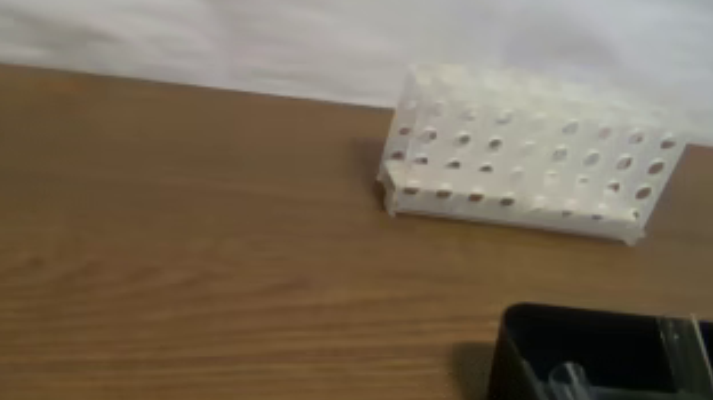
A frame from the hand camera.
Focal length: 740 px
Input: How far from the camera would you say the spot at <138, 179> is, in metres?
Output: Approximately 0.475 metres.
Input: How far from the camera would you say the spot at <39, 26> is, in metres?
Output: Approximately 0.569 metres.
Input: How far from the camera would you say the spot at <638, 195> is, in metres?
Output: Approximately 0.537 metres.
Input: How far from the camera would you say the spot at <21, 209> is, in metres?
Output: Approximately 0.417 metres.
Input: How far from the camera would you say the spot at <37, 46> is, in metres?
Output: Approximately 0.577 metres.
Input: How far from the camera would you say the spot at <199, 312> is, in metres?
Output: Approximately 0.379 metres.
